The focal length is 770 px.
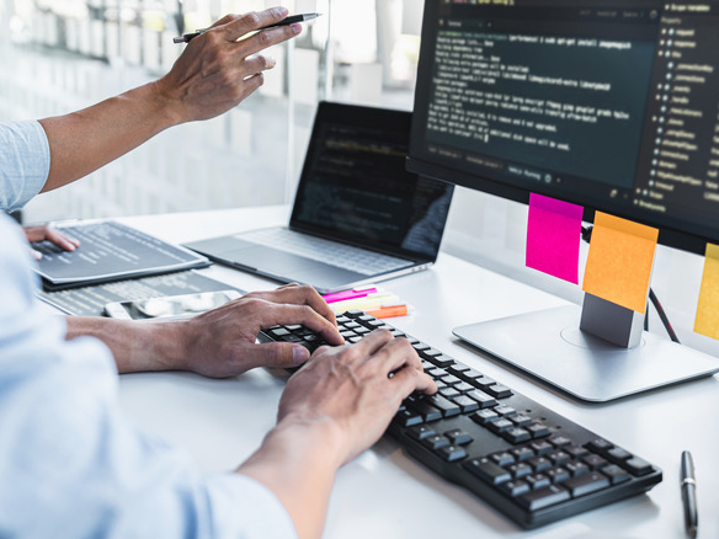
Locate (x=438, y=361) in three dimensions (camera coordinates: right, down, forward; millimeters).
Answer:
(80, 93, 780)

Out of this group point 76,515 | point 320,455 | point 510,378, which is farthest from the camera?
point 510,378

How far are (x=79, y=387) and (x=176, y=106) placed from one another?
85 centimetres

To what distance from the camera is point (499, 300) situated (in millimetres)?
1087

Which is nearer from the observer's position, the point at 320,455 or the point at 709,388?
the point at 320,455

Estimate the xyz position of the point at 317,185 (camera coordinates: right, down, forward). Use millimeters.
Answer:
(-77, -153, 1403)

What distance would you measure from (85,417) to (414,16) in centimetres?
130

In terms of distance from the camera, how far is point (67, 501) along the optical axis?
0.37 m

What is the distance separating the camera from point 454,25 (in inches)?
38.5

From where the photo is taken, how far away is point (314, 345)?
2.76 ft

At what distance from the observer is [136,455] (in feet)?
1.33

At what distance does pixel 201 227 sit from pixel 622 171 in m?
0.89

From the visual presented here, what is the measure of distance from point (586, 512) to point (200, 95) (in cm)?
83

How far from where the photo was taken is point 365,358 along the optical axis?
0.71 meters

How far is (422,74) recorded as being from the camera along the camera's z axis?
3.39 ft

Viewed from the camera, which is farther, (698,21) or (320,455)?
(698,21)

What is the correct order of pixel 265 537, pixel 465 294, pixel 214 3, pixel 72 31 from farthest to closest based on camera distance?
pixel 72 31 > pixel 214 3 > pixel 465 294 > pixel 265 537

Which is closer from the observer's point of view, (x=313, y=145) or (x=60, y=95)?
(x=313, y=145)

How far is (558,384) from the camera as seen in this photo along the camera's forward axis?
78 cm

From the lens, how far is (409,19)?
1.54 m

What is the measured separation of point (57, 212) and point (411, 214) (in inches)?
107

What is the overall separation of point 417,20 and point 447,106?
581 mm

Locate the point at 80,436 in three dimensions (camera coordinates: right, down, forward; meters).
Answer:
(-0.13, 0.08, 0.38)
